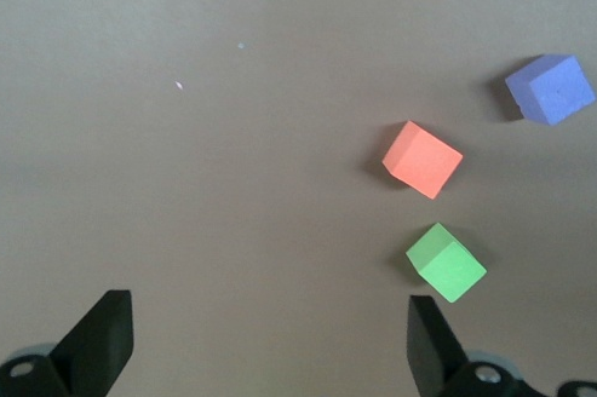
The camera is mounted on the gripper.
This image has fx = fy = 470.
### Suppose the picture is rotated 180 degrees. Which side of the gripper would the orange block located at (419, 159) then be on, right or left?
left

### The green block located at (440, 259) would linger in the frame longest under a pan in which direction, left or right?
right

